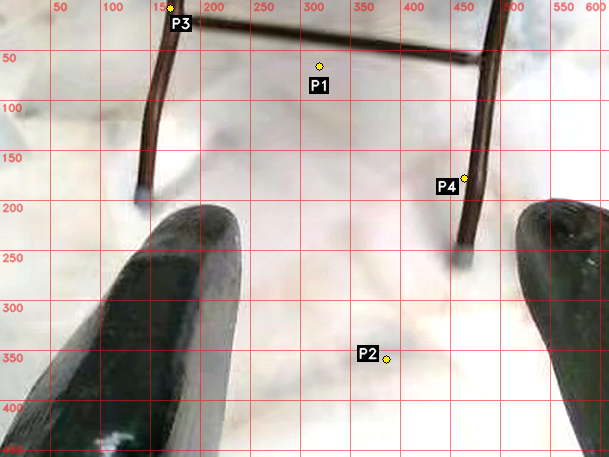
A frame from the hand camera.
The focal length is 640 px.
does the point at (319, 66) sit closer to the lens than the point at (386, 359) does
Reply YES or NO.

NO

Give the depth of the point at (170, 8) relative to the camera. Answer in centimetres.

74.3 centimeters

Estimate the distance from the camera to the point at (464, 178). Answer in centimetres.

81.8 centimeters

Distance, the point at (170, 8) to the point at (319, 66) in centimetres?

23.2 centimeters

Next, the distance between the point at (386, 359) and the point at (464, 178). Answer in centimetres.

25.4 centimeters

